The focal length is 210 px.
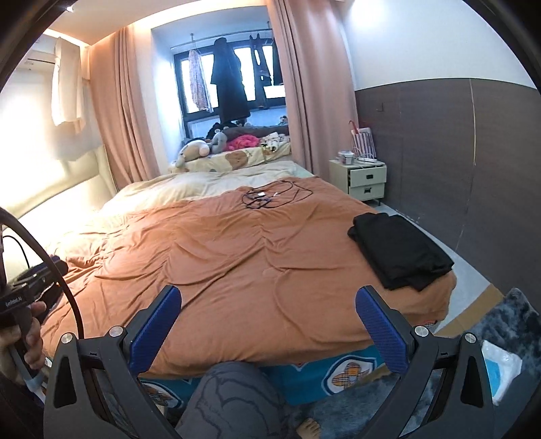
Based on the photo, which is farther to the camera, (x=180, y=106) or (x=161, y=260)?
(x=180, y=106)

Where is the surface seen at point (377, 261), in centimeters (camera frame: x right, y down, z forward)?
(16.4, 5.4, 28.0)

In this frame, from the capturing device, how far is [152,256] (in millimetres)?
434

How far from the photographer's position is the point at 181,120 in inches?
92.29

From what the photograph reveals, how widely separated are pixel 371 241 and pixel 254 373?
263 mm

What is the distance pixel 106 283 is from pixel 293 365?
1.358 feet

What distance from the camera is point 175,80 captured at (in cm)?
202.9

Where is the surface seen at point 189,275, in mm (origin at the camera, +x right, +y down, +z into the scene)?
(-140, 90, 355)

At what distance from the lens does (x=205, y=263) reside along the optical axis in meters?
0.384

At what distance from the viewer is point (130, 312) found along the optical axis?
0.280 meters

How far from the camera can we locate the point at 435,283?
0.737 feet

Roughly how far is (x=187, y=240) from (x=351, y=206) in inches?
16.42

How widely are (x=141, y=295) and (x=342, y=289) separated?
33.8cm

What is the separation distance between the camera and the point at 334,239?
0.394m

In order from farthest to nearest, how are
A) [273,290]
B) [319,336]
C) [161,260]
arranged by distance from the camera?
[161,260] > [273,290] > [319,336]

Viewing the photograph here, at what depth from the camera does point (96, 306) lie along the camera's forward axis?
28.9 cm

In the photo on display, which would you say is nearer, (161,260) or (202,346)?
(202,346)
